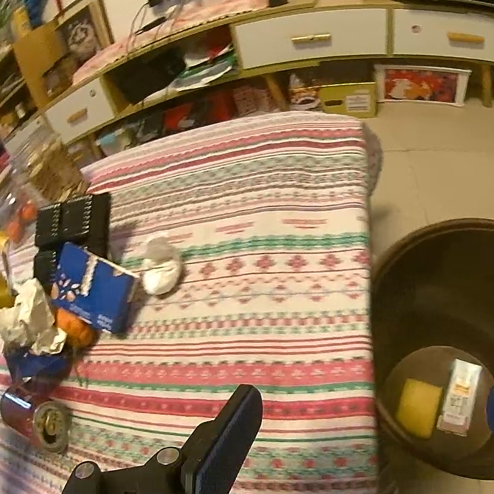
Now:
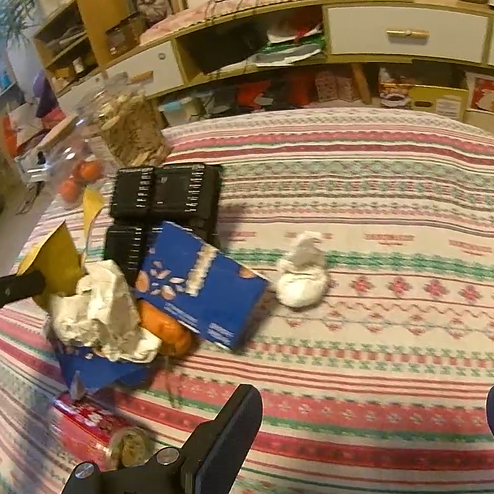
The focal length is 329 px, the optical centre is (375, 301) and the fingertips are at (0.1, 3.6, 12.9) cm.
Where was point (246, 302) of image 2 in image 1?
[119, 295]
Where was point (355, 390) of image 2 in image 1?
[196, 354]
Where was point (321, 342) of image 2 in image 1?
[174, 319]
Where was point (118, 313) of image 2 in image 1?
[37, 315]
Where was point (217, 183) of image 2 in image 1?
[108, 207]
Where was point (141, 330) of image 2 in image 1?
[56, 328]
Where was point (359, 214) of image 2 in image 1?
[215, 212]
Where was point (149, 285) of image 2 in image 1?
[59, 293]
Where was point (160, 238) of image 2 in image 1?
[63, 256]
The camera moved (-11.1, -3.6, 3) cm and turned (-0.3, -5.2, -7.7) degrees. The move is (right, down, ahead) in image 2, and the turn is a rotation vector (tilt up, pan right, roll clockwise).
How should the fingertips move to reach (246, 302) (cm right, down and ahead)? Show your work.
Same point in image 1: (119, 295)
Lens distortion: too large to triangulate
Depth by eye: about 20.9 cm
Right of the camera: about -8.6 cm
Down from the camera: about 0.1 cm
From the fingertips = (right, down, depth) - fingertips = (-8.6, 0.1, 20.9) - (0.1, 3.6, 12.9) = (-8.7, -3.5, 8.0) cm
Between the fingers? no
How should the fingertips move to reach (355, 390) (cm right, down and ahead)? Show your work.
Same point in image 1: (196, 354)
Lens distortion: too large to triangulate
Depth by eye: about 21.1 cm
Right of the camera: about -1.3 cm
Down from the camera: about 5.9 cm
From the fingertips = (right, down, depth) - fingertips = (-1.3, 5.9, 21.1) - (0.1, 3.6, 12.9) = (-1.4, 2.3, 8.2) cm
Between the fingers? no
